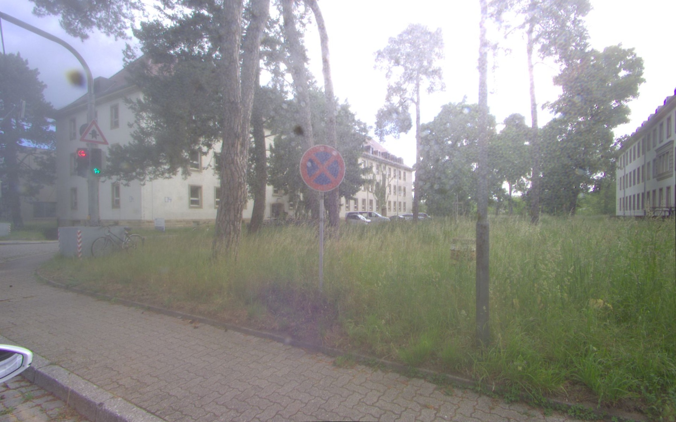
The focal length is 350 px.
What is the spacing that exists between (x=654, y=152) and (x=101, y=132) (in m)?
54.3

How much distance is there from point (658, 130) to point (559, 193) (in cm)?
1216

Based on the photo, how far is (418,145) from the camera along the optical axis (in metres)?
32.3

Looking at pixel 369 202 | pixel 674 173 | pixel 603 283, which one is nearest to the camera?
pixel 603 283

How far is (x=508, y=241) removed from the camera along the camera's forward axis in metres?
4.11

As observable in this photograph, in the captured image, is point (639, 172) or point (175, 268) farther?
point (639, 172)

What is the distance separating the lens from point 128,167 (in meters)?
16.5

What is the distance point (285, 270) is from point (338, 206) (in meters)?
8.00

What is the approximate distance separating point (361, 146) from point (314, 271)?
25315 mm

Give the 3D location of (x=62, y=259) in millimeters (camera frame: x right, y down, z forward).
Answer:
(-8078, 1192, 10117)

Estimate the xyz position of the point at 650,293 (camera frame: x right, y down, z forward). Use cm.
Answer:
(349, 81, 386)

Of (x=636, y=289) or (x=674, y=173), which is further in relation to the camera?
(x=674, y=173)

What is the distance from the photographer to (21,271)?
891 centimetres

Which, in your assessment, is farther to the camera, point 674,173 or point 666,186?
point 666,186

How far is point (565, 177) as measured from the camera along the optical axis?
41669 mm

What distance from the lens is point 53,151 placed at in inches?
1520

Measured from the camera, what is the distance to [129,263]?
7.96 meters

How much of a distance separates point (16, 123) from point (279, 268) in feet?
163

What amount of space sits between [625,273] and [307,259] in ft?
14.0

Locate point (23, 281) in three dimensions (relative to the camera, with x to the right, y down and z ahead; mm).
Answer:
(-6960, 1354, 7628)

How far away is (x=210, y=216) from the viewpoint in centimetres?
3526

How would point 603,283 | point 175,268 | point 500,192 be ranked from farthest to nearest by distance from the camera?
point 500,192, point 175,268, point 603,283

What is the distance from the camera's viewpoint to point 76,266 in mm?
8472
